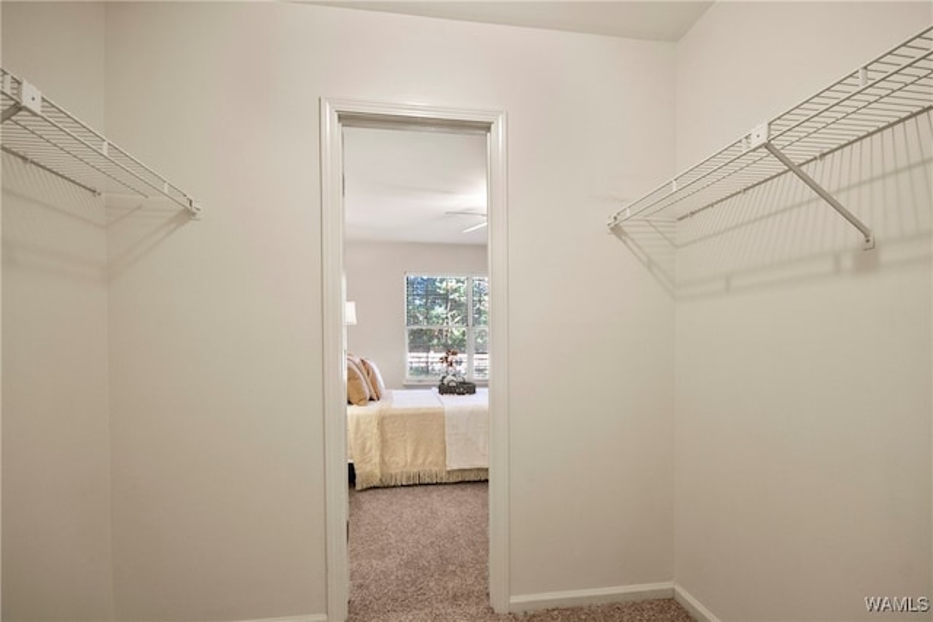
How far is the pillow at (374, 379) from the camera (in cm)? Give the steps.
Edge pixels: (365, 358), (381, 399)
Real span ≈ 40.9 cm
Span in the image = √((381 − 365)² + (399 − 358)²) = 44 px
Focal length ≈ 450 px
Distance from the camera = focal length × real span / span in the image = 450 × 40.9 / 44 = 418.3 cm
